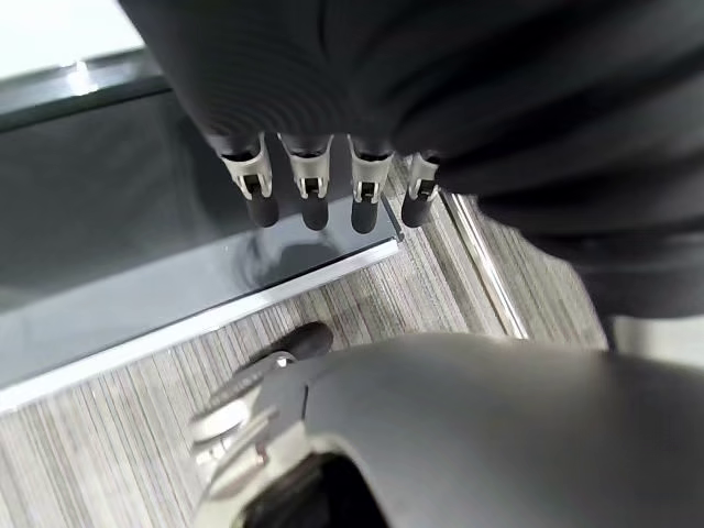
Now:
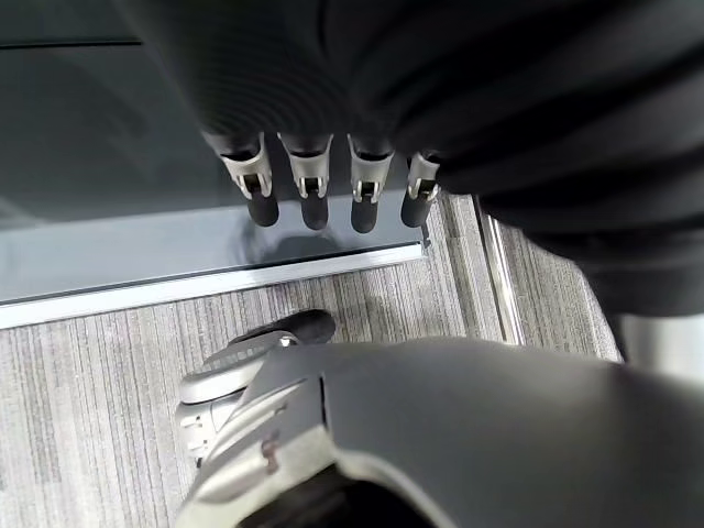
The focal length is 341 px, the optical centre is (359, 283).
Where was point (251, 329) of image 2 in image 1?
[252, 356]
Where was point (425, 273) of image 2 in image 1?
[408, 263]
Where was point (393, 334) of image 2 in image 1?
[390, 330]
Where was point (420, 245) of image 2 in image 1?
[395, 240]
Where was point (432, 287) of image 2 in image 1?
[419, 275]
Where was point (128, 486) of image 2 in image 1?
out of view
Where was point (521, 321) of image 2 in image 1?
[512, 290]
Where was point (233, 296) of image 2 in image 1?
[228, 329]
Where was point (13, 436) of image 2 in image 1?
[44, 508]
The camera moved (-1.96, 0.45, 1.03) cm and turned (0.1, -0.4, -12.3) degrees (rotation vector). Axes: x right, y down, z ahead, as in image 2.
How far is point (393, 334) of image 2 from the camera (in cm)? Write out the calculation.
In image 1: (390, 330)
Lens distortion: small
Corrected for the turn = (390, 330) rotated by (-0.1, 0.4, 12.3) degrees = (382, 336)
Disparity in x = 382 − 393 = -11 px
Pixels from centre = 382 − 359 = 23 px
Depth = (focal length × move right − pixels from centre × move ahead) ÷ disparity = (341 × (-1.96) − 23 × 1.03) ÷ (-11) = (-668.36 − 23.69) ÷ (-11) = -692.05 ÷ (-11) = 62.9 cm
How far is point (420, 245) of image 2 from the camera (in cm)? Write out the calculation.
In image 1: (395, 240)
Lens distortion: small
Corrected for the turn = (395, 240) rotated by (-0.1, 0.4, 12.3) degrees = (406, 249)
Disparity in x = 406 − 420 = -14 px
Pixels from centre = 406 − 359 = 47 px
Depth = (focal length × move right − pixels from centre × move ahead) ÷ disparity = (341 × (-1.96) − 47 × 1.03) ÷ (-14) = (-668.36 − 48.41) ÷ (-14) = -716.77 ÷ (-14) = 51.2 cm
